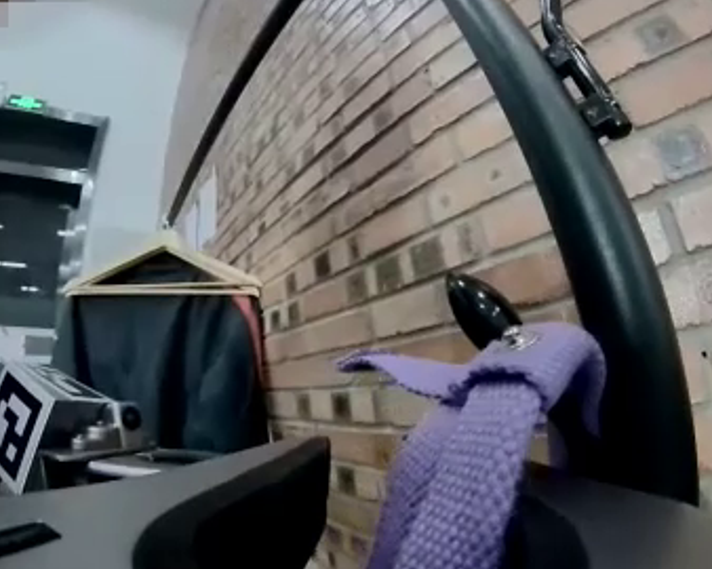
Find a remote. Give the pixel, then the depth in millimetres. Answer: No remote in this image
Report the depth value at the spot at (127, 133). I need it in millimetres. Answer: 2185
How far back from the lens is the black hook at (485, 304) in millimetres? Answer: 116
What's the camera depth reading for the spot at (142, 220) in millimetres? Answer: 2144
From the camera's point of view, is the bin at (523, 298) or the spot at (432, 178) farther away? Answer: Can't see any bin
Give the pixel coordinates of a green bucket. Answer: Not in view
